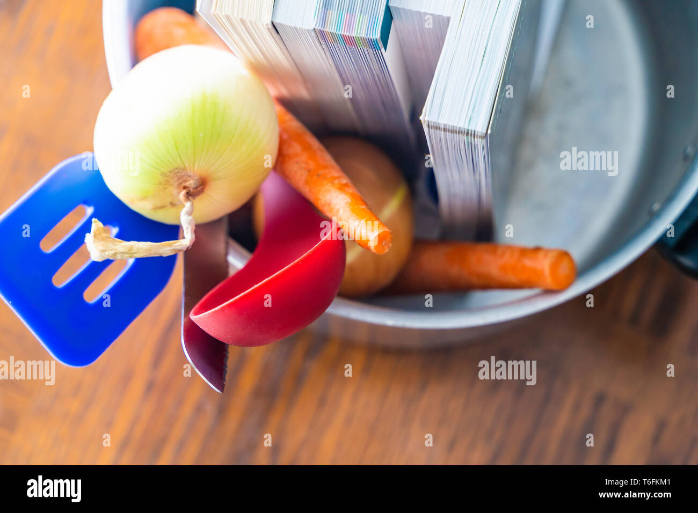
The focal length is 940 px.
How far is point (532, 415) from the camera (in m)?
0.57
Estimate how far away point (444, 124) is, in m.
0.42
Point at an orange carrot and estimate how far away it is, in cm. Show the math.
Location: (481, 267)
Edge pixels: (402, 269), (574, 266)
Size in the image = √((574 - 402)² + (269 - 266)²) = 172 px
Physical size ≈ 9.5 cm
Distance = focal length × physical size / size in the image = 940 × 9.5 / 172 = 51.9 cm
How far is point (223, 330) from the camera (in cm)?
41.4
